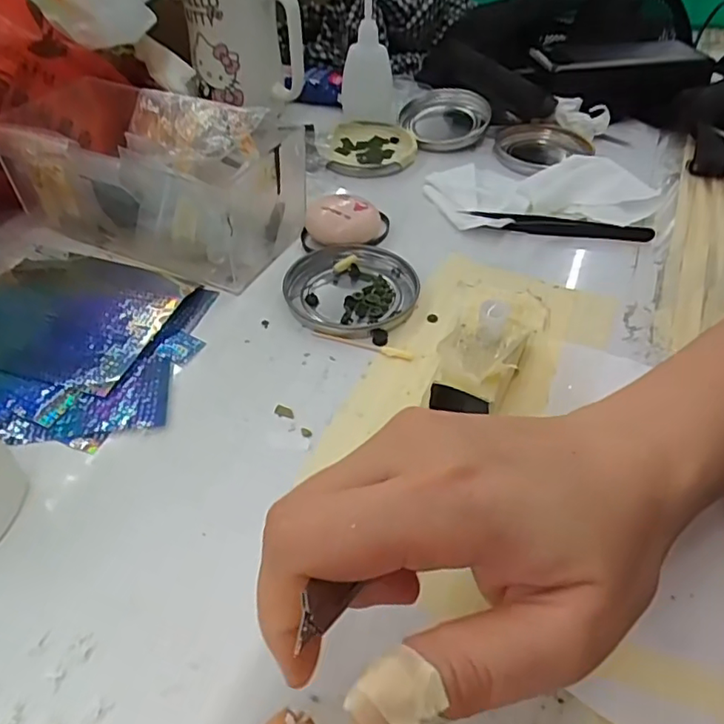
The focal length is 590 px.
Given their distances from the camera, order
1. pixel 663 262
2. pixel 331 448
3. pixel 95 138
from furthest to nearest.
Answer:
pixel 95 138 → pixel 663 262 → pixel 331 448

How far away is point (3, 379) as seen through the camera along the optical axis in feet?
0.982

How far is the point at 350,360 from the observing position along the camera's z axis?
319 millimetres

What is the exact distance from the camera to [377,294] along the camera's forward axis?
355 millimetres

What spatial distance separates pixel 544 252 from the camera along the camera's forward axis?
408mm

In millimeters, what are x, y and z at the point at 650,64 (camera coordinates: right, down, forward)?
(255, -264, 523)

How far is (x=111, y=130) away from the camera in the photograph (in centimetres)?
43.2

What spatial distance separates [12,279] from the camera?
0.372 m

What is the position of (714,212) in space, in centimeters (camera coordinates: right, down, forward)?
(25.1, -10.6, 42.0)

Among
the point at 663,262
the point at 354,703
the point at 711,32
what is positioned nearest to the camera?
the point at 354,703

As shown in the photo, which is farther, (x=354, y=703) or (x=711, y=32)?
(x=711, y=32)

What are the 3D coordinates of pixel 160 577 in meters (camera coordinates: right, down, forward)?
(-0.080, 0.085, 0.234)

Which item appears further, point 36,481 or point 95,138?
point 95,138

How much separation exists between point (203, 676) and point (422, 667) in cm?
11.4

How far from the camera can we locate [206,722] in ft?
0.651

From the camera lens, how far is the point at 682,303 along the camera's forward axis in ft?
1.175

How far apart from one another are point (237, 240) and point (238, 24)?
222 mm

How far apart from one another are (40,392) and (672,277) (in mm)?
372

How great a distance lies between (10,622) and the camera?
220 mm

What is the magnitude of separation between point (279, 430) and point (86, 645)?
0.383 feet

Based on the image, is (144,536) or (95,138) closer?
(144,536)

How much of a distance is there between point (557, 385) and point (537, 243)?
0.138m

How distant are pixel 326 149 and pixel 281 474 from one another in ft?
0.984
